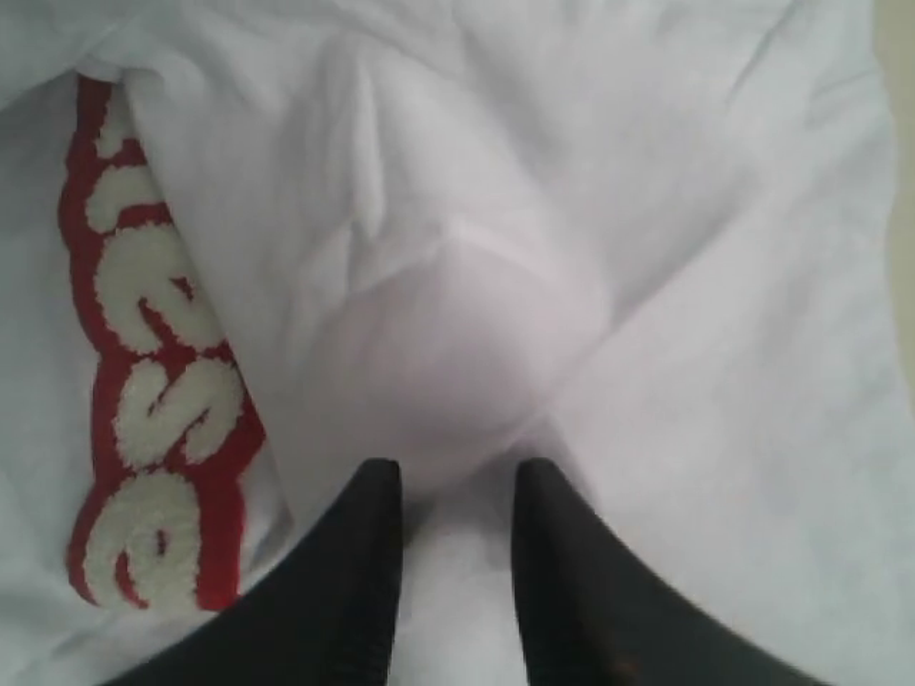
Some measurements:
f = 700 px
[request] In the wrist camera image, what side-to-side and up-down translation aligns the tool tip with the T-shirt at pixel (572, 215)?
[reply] 2.8 cm right / 3.7 cm up
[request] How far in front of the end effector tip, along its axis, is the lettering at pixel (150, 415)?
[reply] 8.3 cm
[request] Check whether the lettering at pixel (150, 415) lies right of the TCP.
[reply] no
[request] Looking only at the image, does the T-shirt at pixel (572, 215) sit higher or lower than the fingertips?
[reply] higher
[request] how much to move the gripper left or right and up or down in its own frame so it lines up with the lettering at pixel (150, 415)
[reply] 8.7 cm left / 2.8 cm down
